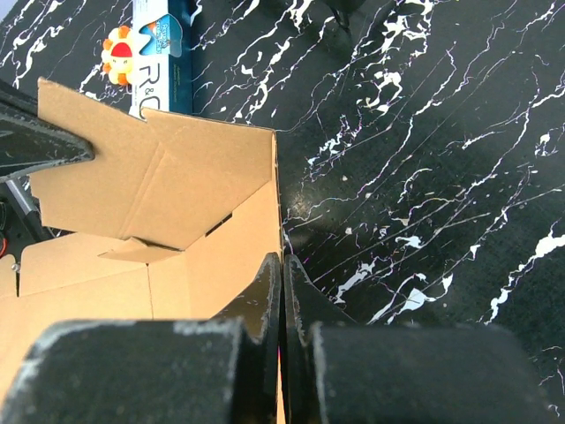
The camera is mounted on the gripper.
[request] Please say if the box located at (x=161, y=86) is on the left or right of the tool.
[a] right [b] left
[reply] [b]
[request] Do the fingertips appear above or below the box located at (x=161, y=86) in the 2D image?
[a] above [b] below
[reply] [b]
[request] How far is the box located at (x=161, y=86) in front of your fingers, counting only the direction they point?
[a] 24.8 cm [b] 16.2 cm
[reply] [a]
